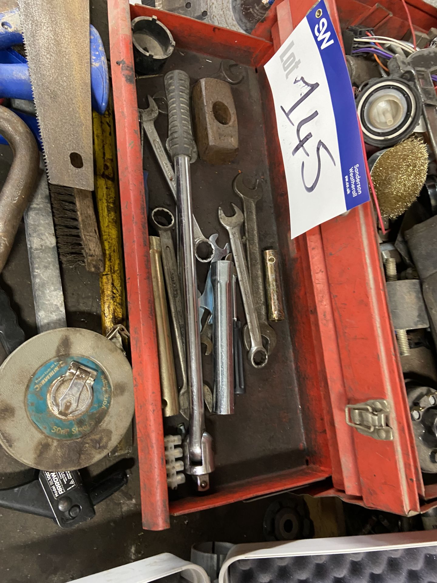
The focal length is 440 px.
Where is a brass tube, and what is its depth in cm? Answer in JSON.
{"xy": [162, 333], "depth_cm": 50.5}
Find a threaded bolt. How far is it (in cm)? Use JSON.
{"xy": [400, 333], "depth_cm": 48.2}
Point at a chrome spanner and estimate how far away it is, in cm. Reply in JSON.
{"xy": [174, 299], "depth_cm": 52.7}
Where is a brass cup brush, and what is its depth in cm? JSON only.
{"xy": [400, 176], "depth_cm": 48.7}
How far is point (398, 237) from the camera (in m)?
0.513
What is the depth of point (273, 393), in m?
0.563
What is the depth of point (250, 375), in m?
0.554
